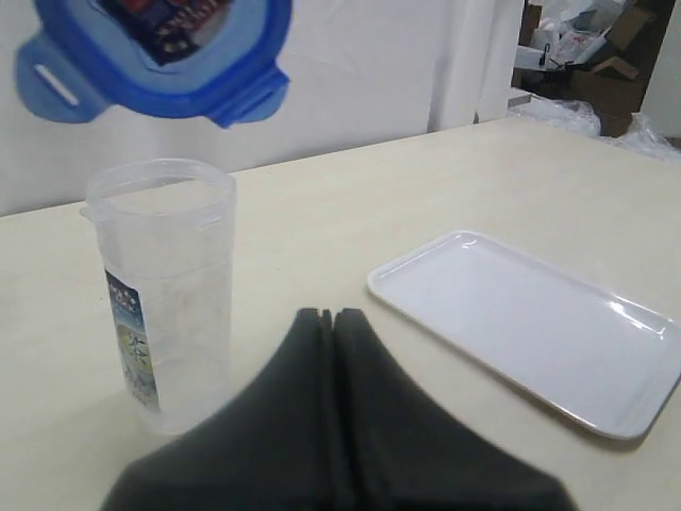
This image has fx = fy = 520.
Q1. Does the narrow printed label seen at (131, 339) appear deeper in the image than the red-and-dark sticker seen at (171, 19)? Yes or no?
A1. No

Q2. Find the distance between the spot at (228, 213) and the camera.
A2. Approx. 0.287 meters

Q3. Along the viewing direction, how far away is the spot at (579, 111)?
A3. Approx. 1.732 meters

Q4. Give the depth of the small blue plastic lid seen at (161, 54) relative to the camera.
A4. Approx. 0.634 meters

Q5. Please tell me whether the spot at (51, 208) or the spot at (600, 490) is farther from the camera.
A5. The spot at (51, 208)

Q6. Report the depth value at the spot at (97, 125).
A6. Approx. 0.625 meters

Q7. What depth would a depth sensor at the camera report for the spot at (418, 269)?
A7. Approx. 0.549 meters

